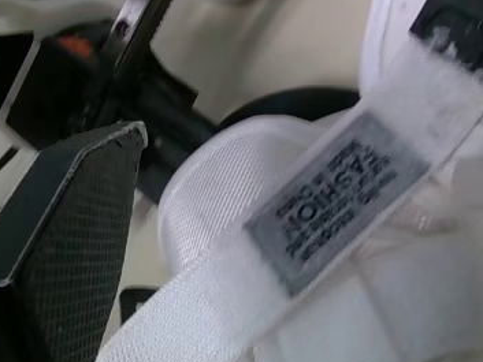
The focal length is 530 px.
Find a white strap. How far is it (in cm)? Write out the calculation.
Pixel: (400, 137)
Opposite edges: (247, 209), (319, 280)
Apparent span = sqrt((319 - 247)**2 + (280 - 209)**2) = 101 px
Real span ~ 2.1 cm
Distance = focal length * real span / apparent span = 530 * 2.1 / 101 = 11.0 cm
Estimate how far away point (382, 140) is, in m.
0.114
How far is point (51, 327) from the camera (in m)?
0.064
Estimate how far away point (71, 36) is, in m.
0.179
